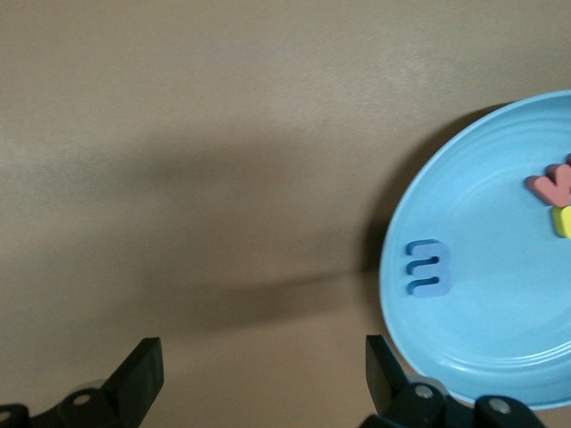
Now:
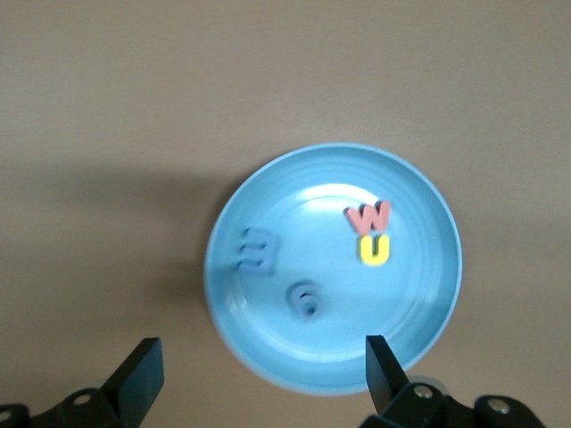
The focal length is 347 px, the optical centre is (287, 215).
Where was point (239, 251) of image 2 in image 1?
[409, 271]
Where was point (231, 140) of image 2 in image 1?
[358, 144]
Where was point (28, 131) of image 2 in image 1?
[122, 217]
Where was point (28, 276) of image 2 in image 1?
[180, 369]
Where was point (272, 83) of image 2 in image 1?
[390, 51]
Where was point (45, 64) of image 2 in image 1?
[110, 133]
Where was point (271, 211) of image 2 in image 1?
[434, 215]
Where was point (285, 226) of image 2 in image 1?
[455, 226]
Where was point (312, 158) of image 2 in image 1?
[477, 133]
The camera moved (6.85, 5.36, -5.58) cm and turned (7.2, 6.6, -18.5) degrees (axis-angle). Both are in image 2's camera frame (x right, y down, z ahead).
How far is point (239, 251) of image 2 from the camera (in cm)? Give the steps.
Same point in image 1: (409, 271)
Lens distortion: small
Corrected for the turn = (409, 271) rotated by (-7.2, -6.6, 18.5) degrees = (339, 344)
Shift in x = 339 - 239 = 100 px
Pixels from centre = 339 - 287 = 52 px
Depth = (focal length * move right - pixels from centre * move ahead) / shift = (347 * 6.85 - 52 * (-5.58)) / 100 = (2376.95 - (-290.16)) / 100 = 2667.11 / 100 = 26.7 cm
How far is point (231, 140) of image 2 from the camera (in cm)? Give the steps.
Same point in image 1: (358, 144)
Lens distortion: small
Corrected for the turn = (358, 144) rotated by (-7.2, -6.6, 18.5) degrees = (328, 208)
Shift in x = 328 - 231 = 97 px
Pixels from centre = 328 - 287 = 41 px
Depth = (focal length * move right - pixels from centre * move ahead) / shift = (347 * 6.85 - 41 * (-5.58)) / 97 = (2376.95 - (-228.78)) / 97 = 2605.73 / 97 = 26.9 cm
